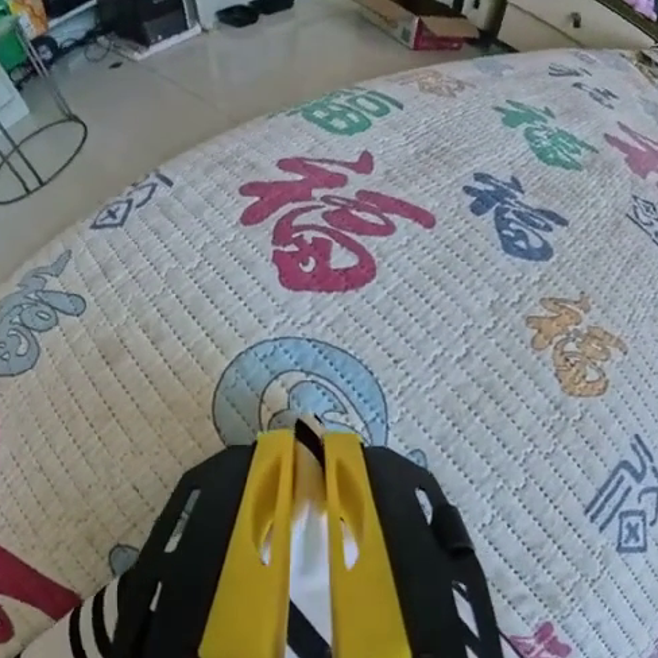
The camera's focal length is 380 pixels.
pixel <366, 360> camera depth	7.7 inches.
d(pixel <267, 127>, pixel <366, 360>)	8.0 inches.
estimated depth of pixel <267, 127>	11.0 inches.
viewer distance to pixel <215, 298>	8.1 inches.
